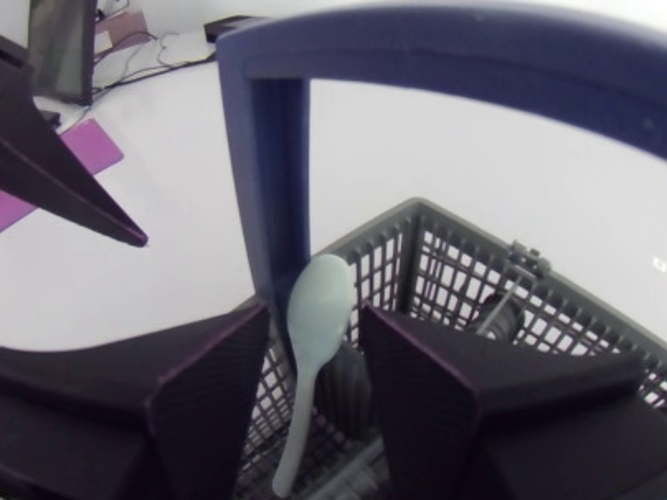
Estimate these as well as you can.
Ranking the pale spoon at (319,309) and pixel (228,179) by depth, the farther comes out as pixel (228,179).
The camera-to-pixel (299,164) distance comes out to 3.3 inches.
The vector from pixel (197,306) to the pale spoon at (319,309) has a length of 7.7 inches.
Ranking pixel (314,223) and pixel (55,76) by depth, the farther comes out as pixel (55,76).
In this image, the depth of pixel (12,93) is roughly 3.3 inches.
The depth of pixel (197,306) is 10.7 inches.
